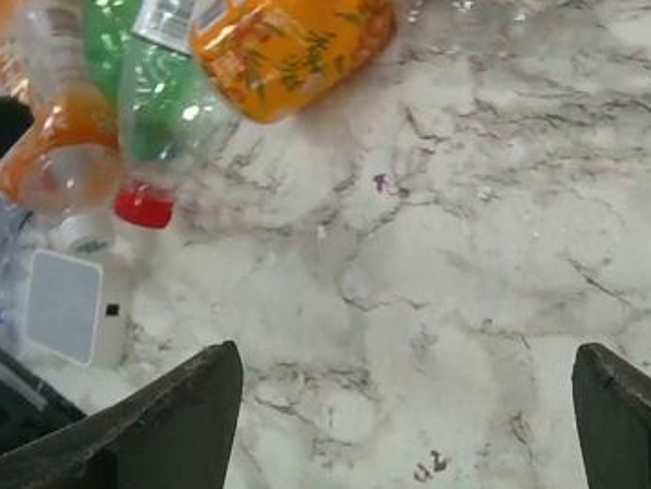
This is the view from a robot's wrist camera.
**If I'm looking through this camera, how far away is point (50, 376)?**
Somewhere near 574 mm.

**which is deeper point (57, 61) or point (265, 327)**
It's point (57, 61).

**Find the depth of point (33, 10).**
It's about 490 mm away.

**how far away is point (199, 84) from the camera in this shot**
Estimated at 404 mm.

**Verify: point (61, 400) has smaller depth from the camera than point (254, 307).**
no

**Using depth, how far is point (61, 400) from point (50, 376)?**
Estimated: 22 mm.

